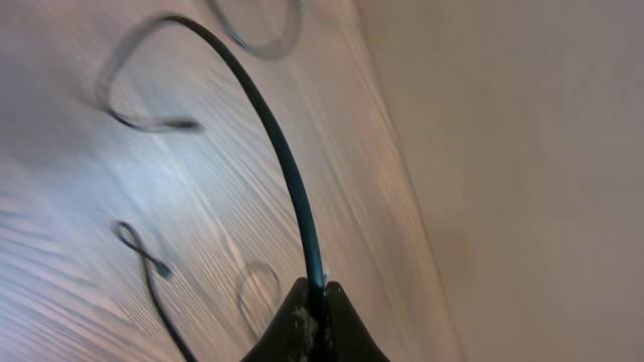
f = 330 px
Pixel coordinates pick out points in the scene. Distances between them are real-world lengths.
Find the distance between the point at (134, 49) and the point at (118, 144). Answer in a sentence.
The vector from the point at (134, 49) to the point at (118, 144) has a length of 11.2 cm.

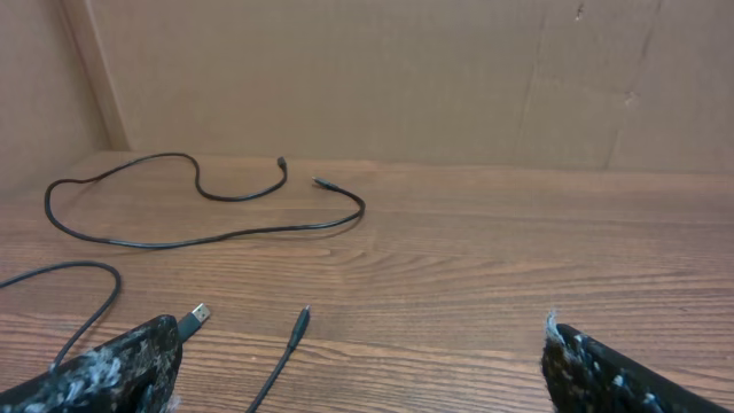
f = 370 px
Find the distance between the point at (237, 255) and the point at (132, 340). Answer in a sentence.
The vector from the point at (237, 255) to the point at (132, 340) has a length of 33.8 cm.

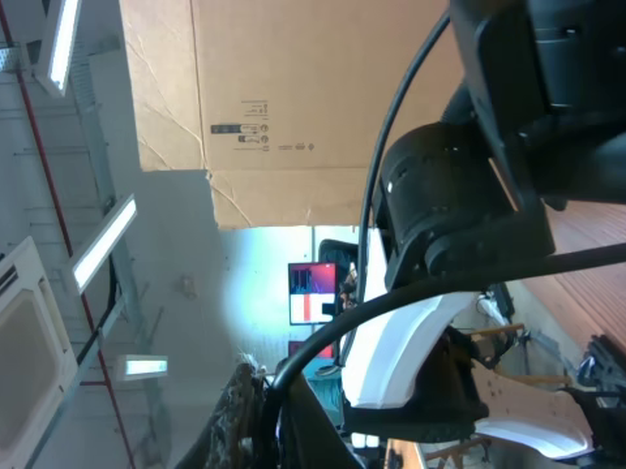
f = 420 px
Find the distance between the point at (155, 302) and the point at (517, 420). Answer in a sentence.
The vector from the point at (155, 302) to the point at (517, 420) has a length of 391.0 cm.

